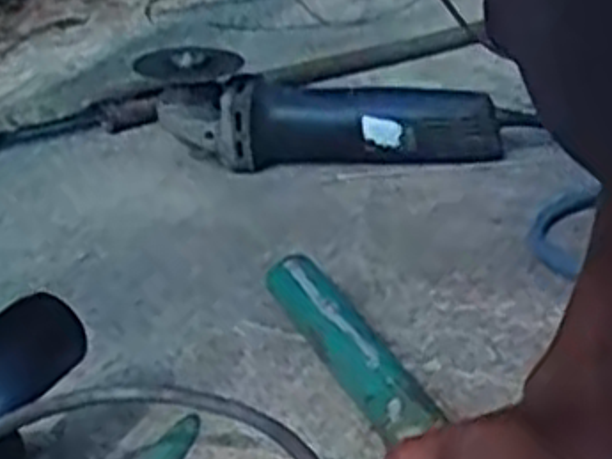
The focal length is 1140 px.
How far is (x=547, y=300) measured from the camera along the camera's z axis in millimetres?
708

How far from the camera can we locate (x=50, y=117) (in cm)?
107.3

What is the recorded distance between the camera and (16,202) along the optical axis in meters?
0.927

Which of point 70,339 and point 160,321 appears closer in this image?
point 70,339

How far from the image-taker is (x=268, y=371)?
0.667m

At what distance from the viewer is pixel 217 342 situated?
27.58 inches

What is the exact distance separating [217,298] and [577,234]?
252mm

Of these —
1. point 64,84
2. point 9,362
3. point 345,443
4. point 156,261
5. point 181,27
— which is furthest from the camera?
point 181,27

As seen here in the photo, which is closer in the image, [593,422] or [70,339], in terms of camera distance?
[593,422]

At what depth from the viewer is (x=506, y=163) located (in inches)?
36.56

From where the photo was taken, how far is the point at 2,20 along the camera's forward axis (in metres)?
1.431

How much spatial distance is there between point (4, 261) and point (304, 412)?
301 millimetres

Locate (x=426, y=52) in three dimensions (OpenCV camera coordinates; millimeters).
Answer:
(127, -186, 1197)

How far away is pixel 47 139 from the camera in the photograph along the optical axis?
104.4 cm

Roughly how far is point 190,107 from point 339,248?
190 millimetres

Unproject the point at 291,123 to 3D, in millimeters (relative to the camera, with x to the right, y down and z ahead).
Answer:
(-11, -86, 922)

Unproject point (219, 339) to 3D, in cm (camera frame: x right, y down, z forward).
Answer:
(-5.3, 6.8, 70.2)

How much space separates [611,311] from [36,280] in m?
0.538

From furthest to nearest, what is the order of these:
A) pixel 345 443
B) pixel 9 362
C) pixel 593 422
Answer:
pixel 345 443 → pixel 9 362 → pixel 593 422

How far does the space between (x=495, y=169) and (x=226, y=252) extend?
0.245 metres

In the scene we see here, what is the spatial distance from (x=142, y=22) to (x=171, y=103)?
0.520 metres

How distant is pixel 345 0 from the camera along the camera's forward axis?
142.1 cm

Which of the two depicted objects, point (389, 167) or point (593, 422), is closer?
point (593, 422)
